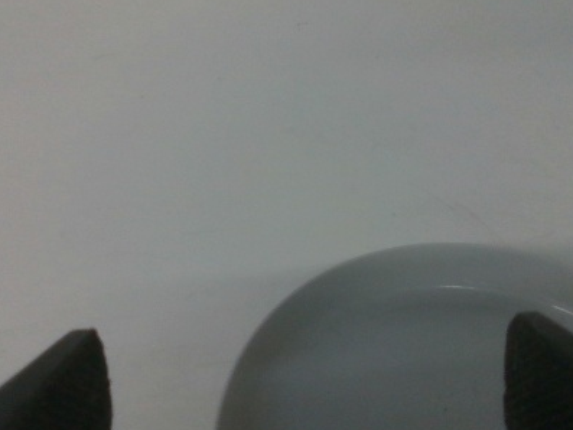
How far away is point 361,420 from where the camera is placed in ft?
0.764

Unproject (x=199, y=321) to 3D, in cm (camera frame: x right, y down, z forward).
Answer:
(-3.6, 4.4, 27.3)

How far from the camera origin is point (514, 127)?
0.374m

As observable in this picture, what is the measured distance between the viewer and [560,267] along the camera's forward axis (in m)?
0.274

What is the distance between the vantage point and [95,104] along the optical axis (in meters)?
0.411

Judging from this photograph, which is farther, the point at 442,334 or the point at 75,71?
the point at 75,71

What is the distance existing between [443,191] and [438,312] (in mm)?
84

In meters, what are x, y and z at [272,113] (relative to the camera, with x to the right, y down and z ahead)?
(-0.009, -0.062, 0.397)

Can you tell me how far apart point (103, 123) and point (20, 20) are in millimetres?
183

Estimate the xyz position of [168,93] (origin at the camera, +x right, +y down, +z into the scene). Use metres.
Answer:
(-0.076, -0.078, 0.419)

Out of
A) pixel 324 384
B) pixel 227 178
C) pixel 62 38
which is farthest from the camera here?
pixel 62 38

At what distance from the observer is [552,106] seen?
391mm

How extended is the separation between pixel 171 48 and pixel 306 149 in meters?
0.162

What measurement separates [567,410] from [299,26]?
432 millimetres

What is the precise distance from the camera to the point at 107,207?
0.333 m

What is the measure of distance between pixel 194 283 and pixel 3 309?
8.0 centimetres

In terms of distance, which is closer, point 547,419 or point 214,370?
point 547,419

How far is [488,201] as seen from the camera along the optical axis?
1.066 ft

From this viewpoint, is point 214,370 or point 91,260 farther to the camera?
point 91,260

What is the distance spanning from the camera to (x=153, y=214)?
32.7cm

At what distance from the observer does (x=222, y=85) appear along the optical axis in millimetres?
424

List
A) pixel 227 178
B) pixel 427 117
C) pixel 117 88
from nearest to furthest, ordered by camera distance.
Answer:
pixel 227 178 → pixel 427 117 → pixel 117 88

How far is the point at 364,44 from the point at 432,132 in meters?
0.119
